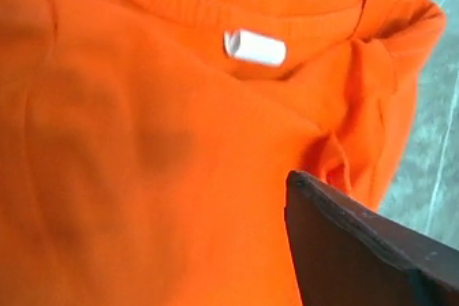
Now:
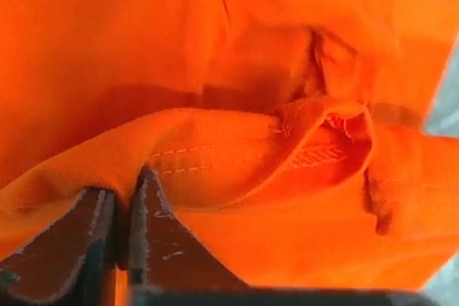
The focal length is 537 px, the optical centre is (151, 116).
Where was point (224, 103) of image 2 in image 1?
out of view
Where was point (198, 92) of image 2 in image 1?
out of view
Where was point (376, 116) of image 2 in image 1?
out of view
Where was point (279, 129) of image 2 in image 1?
out of view
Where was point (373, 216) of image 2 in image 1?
out of view
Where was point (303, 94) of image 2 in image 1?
out of view
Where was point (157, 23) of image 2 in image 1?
out of view
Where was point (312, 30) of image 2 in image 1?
out of view
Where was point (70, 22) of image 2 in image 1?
out of view
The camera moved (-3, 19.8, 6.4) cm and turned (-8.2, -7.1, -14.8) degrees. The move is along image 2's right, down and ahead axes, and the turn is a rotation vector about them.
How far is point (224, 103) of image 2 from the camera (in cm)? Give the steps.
Match in image 1: out of view, so can't triangulate
Estimated depth ≈ 20.2 cm
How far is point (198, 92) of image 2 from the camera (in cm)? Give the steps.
Match in image 1: out of view, so can't triangulate
Estimated depth ≈ 19.5 cm
